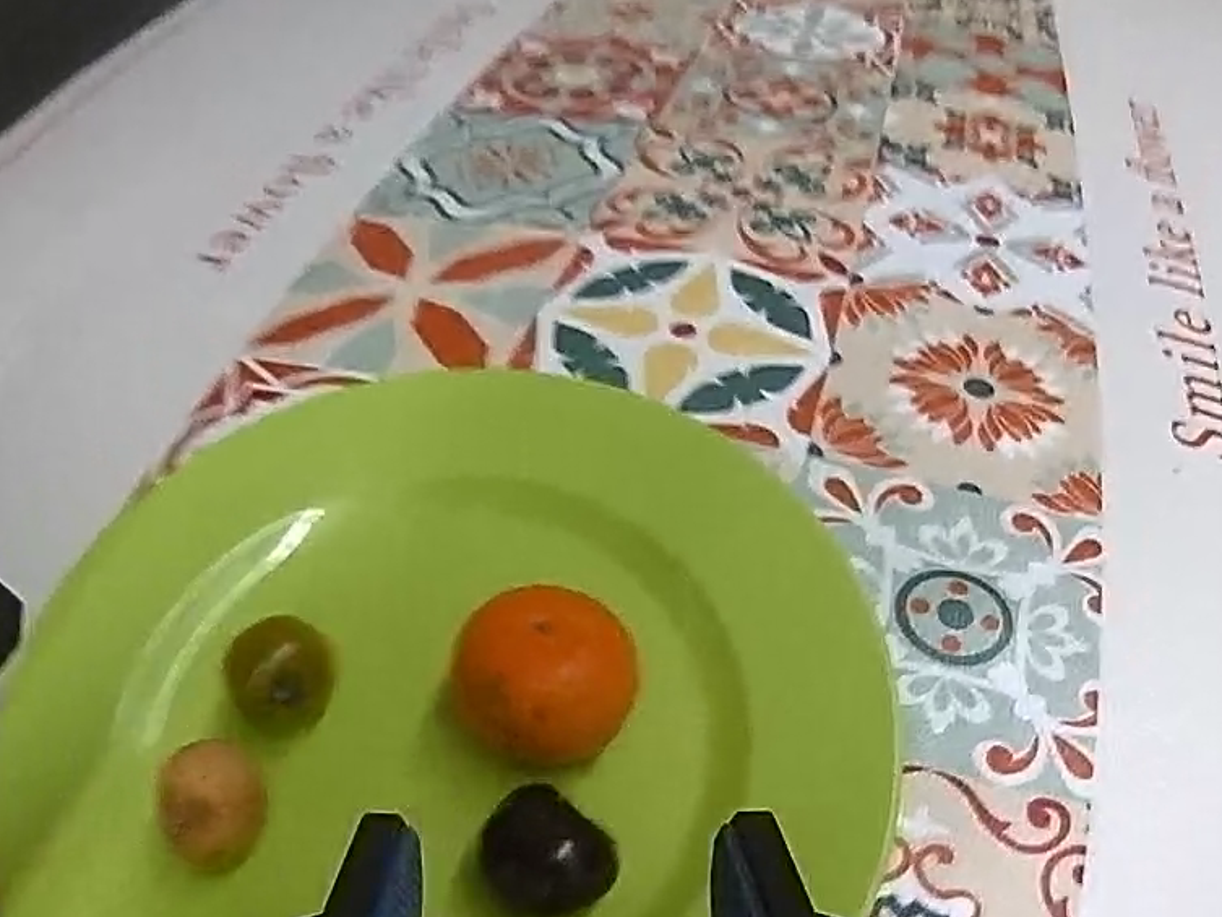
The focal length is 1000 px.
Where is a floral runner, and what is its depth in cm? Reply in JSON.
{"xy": [763, 184], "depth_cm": 37.7}
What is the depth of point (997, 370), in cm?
30.3
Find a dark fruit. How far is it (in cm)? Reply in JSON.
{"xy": [547, 857], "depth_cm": 19.3}
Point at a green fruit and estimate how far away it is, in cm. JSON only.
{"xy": [276, 667], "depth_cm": 22.2}
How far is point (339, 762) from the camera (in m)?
0.232
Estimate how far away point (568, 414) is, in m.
0.275
